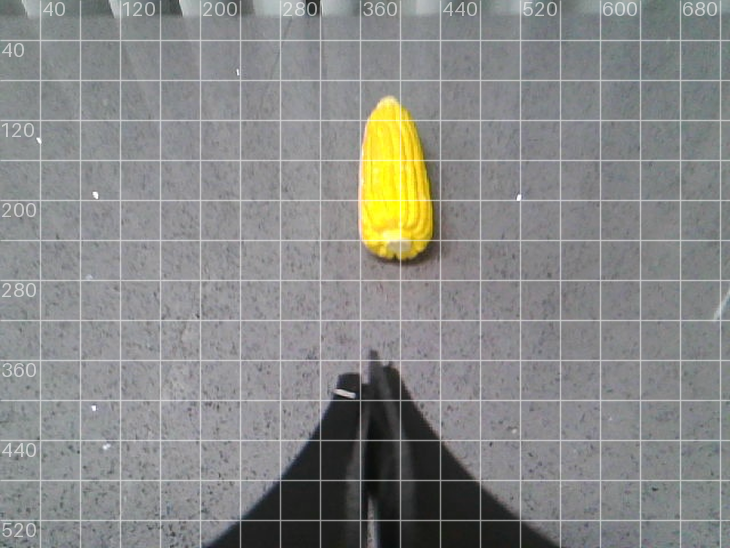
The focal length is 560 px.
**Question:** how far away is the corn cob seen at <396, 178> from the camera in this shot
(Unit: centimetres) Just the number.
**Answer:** 38.6

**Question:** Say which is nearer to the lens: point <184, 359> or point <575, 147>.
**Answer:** point <184, 359>

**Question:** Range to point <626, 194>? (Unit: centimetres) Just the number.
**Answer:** 43.3

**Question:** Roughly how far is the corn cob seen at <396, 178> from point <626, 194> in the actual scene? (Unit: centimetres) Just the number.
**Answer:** 18.6

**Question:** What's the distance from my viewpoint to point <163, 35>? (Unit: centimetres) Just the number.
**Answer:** 64.6

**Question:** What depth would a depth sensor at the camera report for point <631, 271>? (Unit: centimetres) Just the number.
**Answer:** 38.0

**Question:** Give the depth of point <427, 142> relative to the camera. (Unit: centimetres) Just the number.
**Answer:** 48.9

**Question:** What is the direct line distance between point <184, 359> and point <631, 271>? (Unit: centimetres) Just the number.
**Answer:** 29.6

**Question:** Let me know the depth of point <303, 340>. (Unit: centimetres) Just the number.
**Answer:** 34.9

